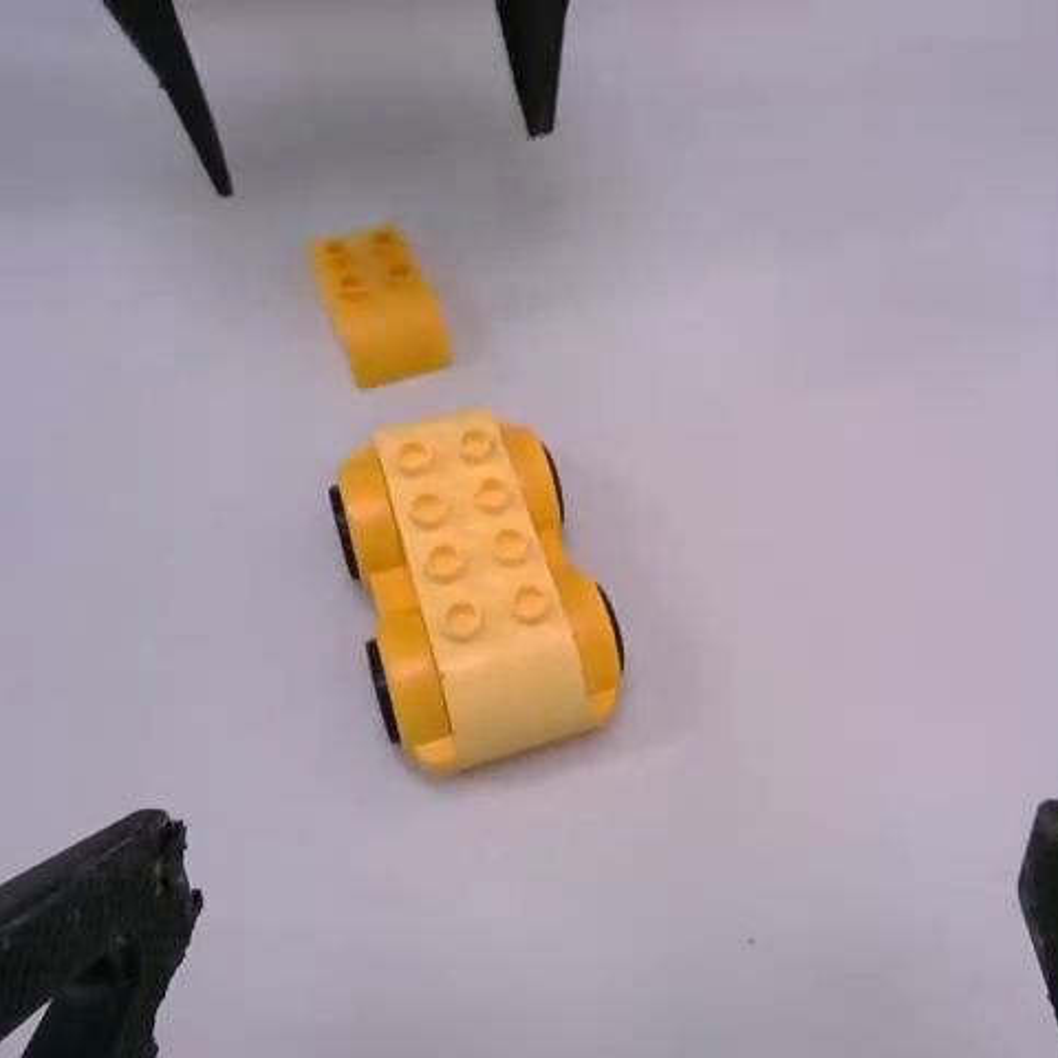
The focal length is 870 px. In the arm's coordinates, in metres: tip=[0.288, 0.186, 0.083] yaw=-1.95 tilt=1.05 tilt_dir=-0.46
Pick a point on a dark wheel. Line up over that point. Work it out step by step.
Dark wheel: at (336, 494)
Where the gripper would land: (539, 988)
Gap right in the image: about -0.059 m
Gap up in the image: about 0.112 m
Image right, in the arm's axes = (cos(yaw), sin(yaw)) = (cos(-1.95), sin(-1.95)) = (-0.370, -0.929)
Image up, in the arm's axes = (-sin(yaw), cos(yaw)) = (0.929, -0.370)
Move = gap right * image right + gap up * image up = -0.059 * (-0.370, -0.929) + 0.112 * (0.929, -0.370) = (0.126, 0.013) m
New position = tip + move = (0.288, 0.186) + (0.126, 0.013) = (0.414, 0.199) m
Distance to move = sqrt(0.126^2 + 0.013^2) = 0.127 m
Lined up before moving (within 0.02 m)? 0.127 >= 0.02, so no
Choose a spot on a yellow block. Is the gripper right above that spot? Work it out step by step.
Yellow block: at (384, 309)
Where the gripper would land: (539, 988)
Gap right in the image: about -0.057 m
Gap up in the image: about 0.187 m
Image right, in the arm's axes = (cos(yaw), sin(yaw)) = (cos(-1.95), sin(-1.95)) = (-0.370, -0.929)
Image up, in the arm's axes = (-sin(yaw), cos(yaw)) = (0.929, -0.370)
Move = gap right * image right + gap up * image up = -0.057 * (-0.370, -0.929) + 0.187 * (0.929, -0.370) = (0.195, -0.016) m
New position = tip + move = (0.288, 0.186) + (0.195, -0.016) = (0.483, 0.170) m
Distance to move = sqrt(0.195^2 + (-0.016)^2) = 0.196 m
Lined up (within 0.02 m)? 0.196 >= 0.02, so no
